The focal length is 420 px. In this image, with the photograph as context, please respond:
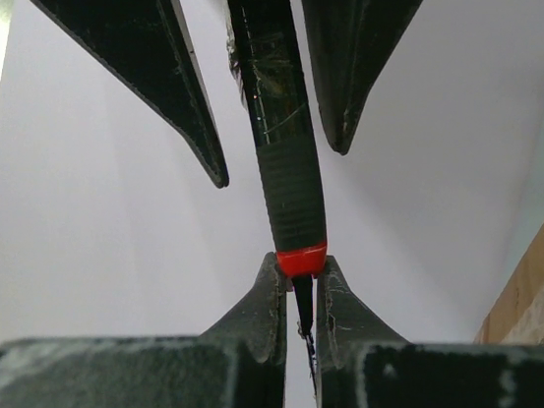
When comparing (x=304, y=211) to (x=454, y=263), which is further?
(x=454, y=263)

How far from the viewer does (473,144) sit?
690 millimetres

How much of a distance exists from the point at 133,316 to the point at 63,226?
201mm

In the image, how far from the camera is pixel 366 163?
0.72 meters

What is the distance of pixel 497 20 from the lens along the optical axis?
67.1 centimetres

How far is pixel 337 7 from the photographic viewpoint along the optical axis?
4.16 inches

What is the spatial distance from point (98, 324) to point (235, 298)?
0.841 ft

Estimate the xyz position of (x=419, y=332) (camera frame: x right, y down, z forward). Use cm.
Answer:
(26.3, 22.9, 72.5)

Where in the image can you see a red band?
[302, 261]

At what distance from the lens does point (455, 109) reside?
2.265 ft

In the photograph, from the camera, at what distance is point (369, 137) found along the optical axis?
71.5 centimetres

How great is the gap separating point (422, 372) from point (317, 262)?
8.7 cm

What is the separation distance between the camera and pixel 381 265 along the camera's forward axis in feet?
2.38

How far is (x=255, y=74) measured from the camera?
4.50 inches

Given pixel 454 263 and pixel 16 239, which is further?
pixel 16 239

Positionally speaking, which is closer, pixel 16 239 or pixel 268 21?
pixel 268 21

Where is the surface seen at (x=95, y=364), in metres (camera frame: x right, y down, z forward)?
(-0.014, 0.013, 0.034)

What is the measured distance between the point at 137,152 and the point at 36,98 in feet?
0.65
